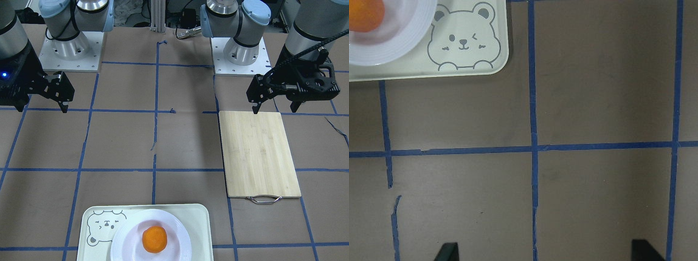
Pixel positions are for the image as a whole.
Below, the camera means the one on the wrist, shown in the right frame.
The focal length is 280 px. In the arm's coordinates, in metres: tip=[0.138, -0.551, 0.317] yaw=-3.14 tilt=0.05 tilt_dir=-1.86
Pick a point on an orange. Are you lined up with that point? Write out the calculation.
Orange: pixel (357, 12)
Where the gripper would land: (527, 167)
Offset right in the image ≈ -0.238 m
Offset up in the image ≈ 0.233 m
Image right, in the arm's axes = (cos(yaw), sin(yaw)) = (cos(-3.14), sin(-3.14)) = (-1.000, -0.002)
Image up, in the arm's axes = (-sin(yaw), cos(yaw)) = (0.002, -1.000)
Move = offset right × image right + offset up × image up = -0.238 × (-1.000, -0.002) + 0.233 × (0.002, -1.000) = (0.238, -0.233) m
Target = tip + move = (0.138, -0.551) + (0.238, -0.233) = (0.376, -0.784) m
Distance to move = √(0.238² + (-0.233)²) = 0.333 m
Lined up (within 0.02 m)? 0.333 ≥ 0.02, so no
